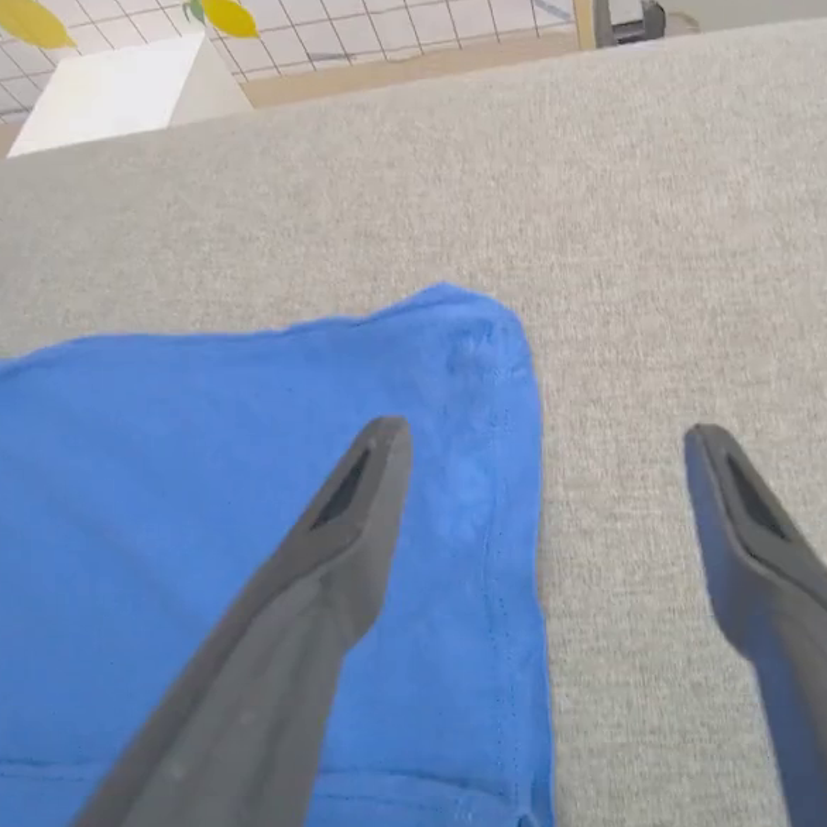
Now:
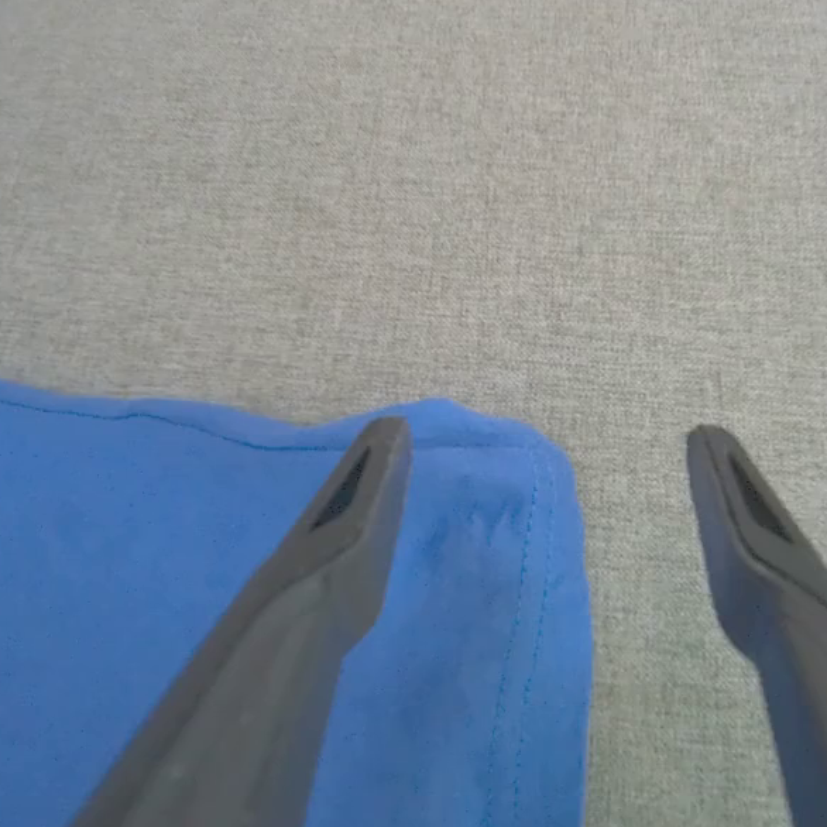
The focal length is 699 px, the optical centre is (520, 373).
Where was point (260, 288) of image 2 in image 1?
[350, 275]
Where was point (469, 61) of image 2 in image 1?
[453, 153]
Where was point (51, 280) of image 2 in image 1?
[235, 290]
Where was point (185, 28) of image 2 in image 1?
[293, 163]
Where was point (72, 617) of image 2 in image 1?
[266, 436]
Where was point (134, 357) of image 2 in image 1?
[286, 317]
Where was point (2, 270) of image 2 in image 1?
[207, 290]
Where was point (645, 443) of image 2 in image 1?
[564, 312]
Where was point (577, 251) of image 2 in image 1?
[520, 231]
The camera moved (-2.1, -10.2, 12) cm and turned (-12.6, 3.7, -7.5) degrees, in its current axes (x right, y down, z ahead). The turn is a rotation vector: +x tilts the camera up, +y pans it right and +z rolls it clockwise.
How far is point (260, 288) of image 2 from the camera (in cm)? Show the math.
Same point in image 1: (350, 275)
Lens distortion: small
Without the rotation = (350, 275) rotated by (12.6, -3.7, 7.5) degrees = (315, 81)
Shift in y = 81 − 288 = -207 px
Pixels from centre = 81 − 373 = -292 px
Depth = (focal length × move down − pixels from centre × move ahead) ÷ shift = (699 × (-10.2) − (-292) × 12) ÷ (-207) = (-7129.8 − (-3504)) ÷ (-207) = -3625.8 ÷ (-207) = 17.5 cm
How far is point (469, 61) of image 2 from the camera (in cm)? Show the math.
Same point in image 1: (453, 153)
Lens distortion: small
Without the rotation = (453, 153) rotated by (12.6, -3.7, 7.5) degrees = (441, -45)
Shift in y = -45 − 61 = -106 px
Pixels from centre = -45 − 373 = -418 px
Depth = (focal length × move down − pixels from centre × move ahead) ÷ shift = (699 × (-10.2) − (-418) × 12) ÷ (-106) = (-7129.8 − (-5016)) ÷ (-106) = -2113.8 ÷ (-106) = 19.9 cm
